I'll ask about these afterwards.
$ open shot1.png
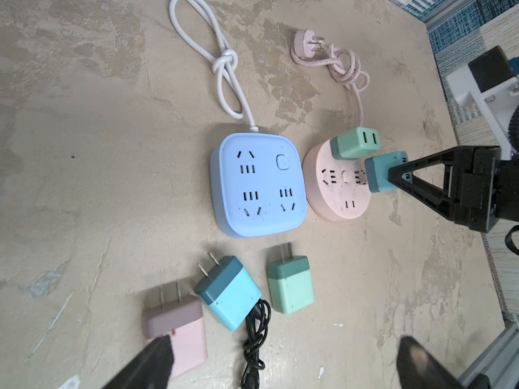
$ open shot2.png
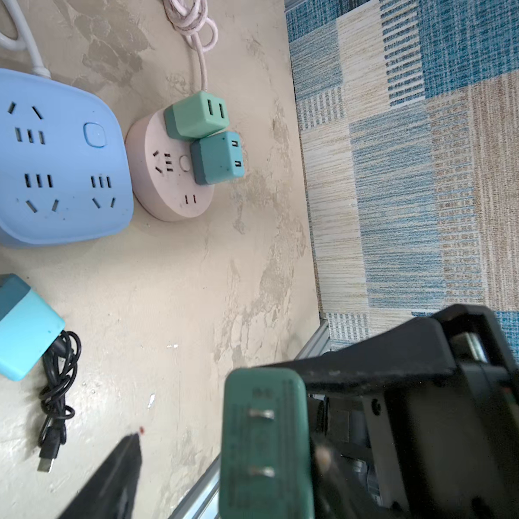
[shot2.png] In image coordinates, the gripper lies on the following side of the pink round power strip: right.
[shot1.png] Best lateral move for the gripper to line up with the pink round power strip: right.
